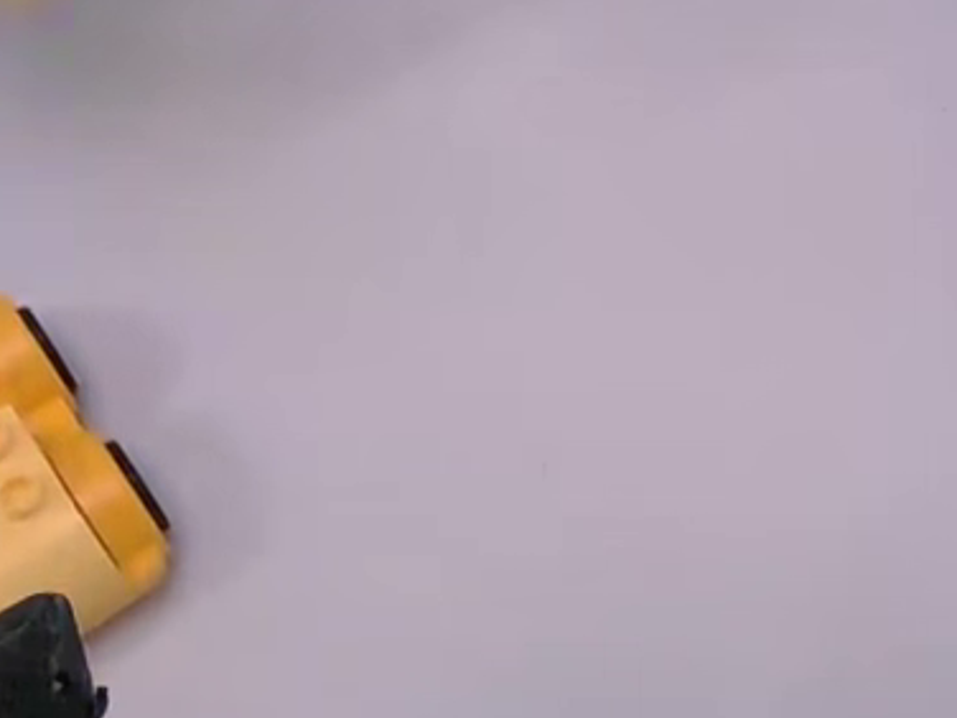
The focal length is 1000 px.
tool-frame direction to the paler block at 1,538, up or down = down
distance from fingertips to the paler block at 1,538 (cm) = 17
